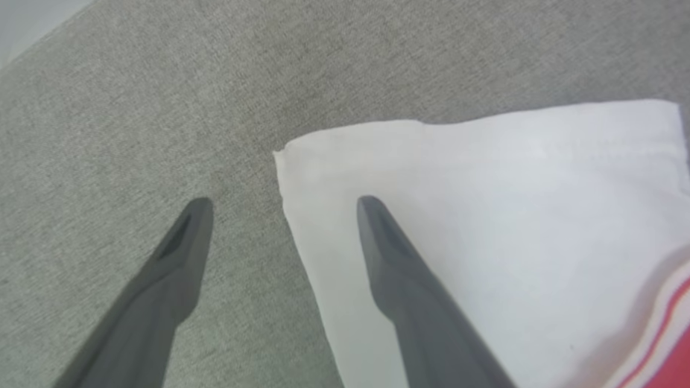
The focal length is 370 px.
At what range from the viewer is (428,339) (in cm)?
6.9

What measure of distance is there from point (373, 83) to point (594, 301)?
0.353 ft

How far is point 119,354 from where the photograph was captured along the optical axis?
0.199 feet

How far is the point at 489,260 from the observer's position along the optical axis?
13.3cm

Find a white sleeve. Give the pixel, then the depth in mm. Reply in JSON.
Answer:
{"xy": [495, 185], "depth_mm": 134}

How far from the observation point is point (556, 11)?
5.51 inches

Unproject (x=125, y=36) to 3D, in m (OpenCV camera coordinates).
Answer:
(-0.095, -0.069, 0.146)

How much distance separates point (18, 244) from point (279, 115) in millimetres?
125

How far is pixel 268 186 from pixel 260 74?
0.148 ft

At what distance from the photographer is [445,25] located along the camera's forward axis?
140 mm

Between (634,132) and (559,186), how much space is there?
0.03 metres

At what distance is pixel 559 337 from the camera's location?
0.13 metres

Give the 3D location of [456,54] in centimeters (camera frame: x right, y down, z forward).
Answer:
(4.1, -5.2, 13.9)

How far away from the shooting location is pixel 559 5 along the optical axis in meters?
0.14

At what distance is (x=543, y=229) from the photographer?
13.3 centimetres
